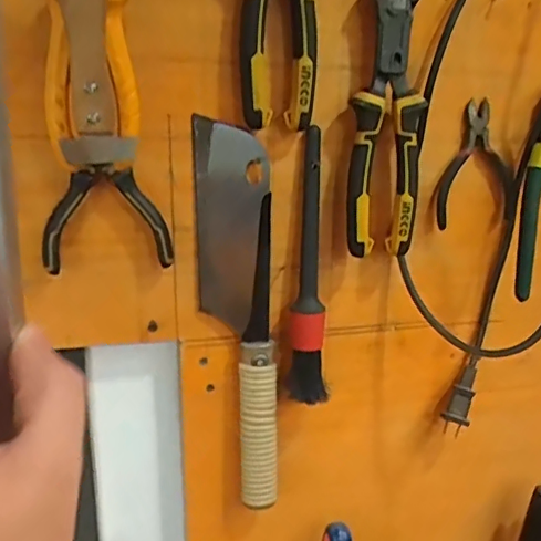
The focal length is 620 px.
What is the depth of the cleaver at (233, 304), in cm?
51.9
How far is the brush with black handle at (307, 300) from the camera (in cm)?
51.3
